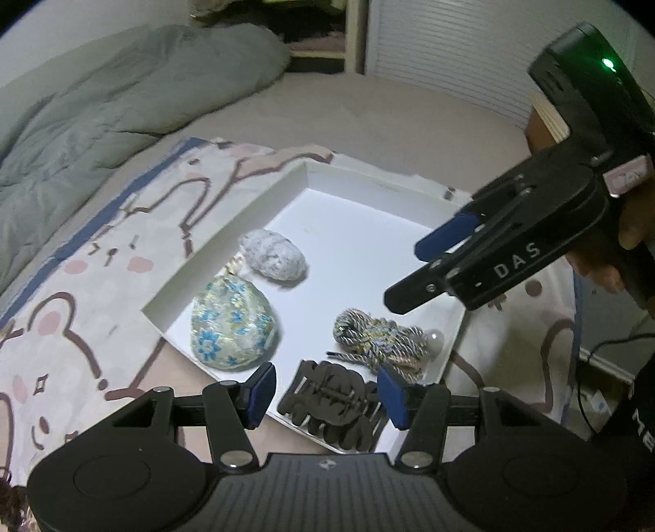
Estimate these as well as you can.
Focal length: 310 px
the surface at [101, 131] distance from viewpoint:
501 mm
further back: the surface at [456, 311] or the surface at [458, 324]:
the surface at [456, 311]
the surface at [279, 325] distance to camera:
311 mm
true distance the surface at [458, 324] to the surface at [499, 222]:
158 mm
